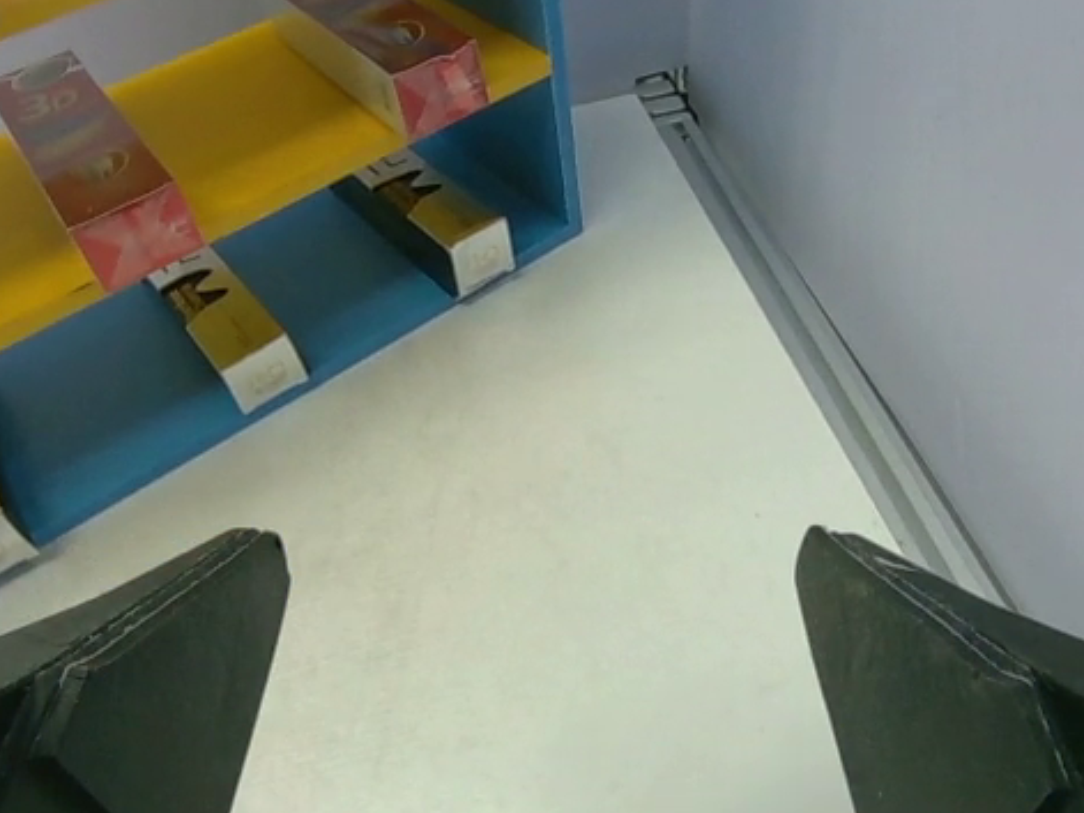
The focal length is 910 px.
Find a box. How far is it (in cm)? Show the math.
Pixel: (109, 185)
Endpoints: (47, 192), (139, 139)
Size in the image = √((139 - 47)² + (192 - 139)²) = 106 px
True size ≈ 5.3 cm
Distance = focal length × true size / size in the image = 910 × 5.3 / 106 = 45.5 cm
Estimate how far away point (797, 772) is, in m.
0.399
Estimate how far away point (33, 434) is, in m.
0.576
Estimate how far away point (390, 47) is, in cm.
50.2
